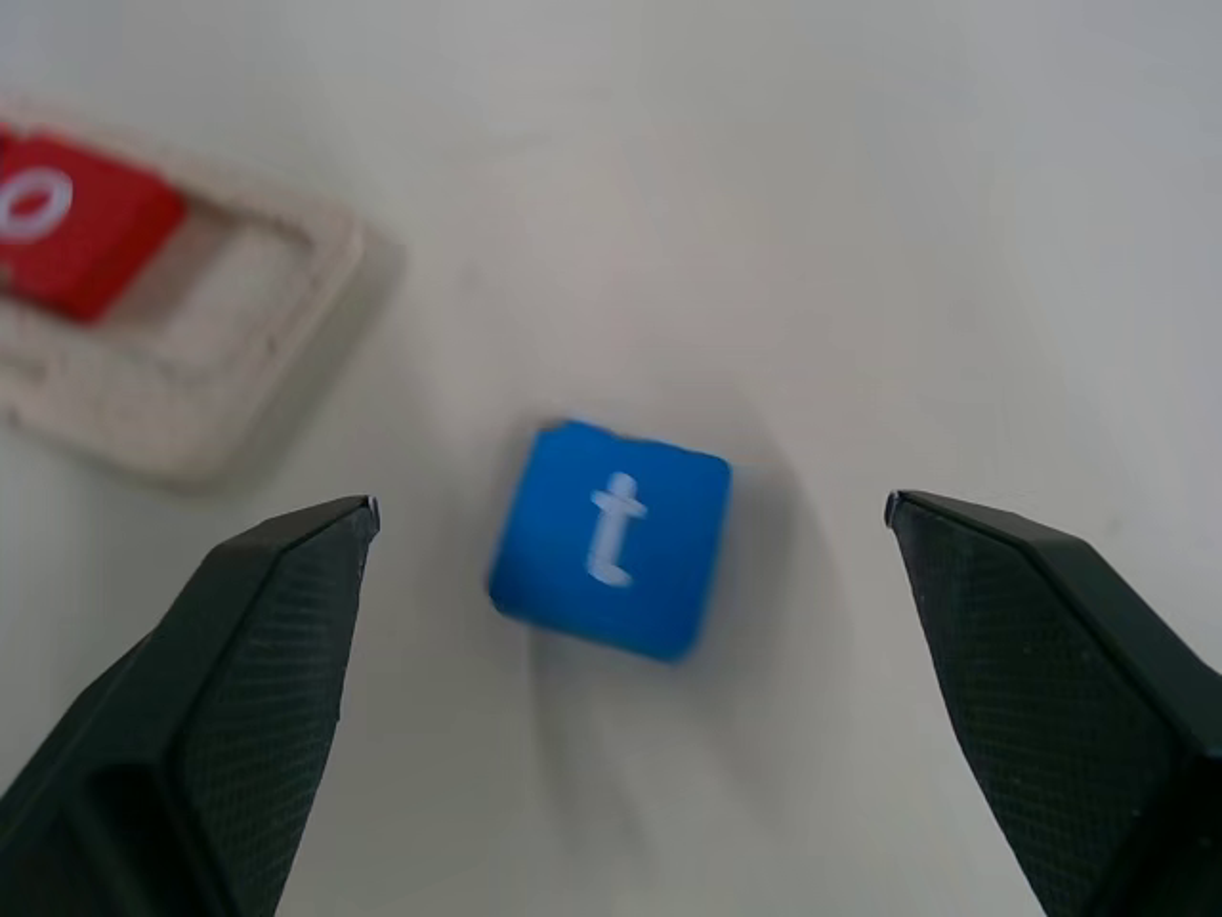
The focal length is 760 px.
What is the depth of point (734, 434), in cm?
13.5
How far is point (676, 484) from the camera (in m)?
0.123
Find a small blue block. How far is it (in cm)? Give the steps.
Position in the image: (613, 530)
Endpoints: (510, 511), (712, 564)
Span in pixels = √((712 - 510)² + (564 - 511)²) = 209 px
True span ≈ 3.3 cm
Distance from the camera = focal length × true span / span in pixels = 760 × 3.3 / 209 = 12.0 cm
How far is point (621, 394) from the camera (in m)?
0.139
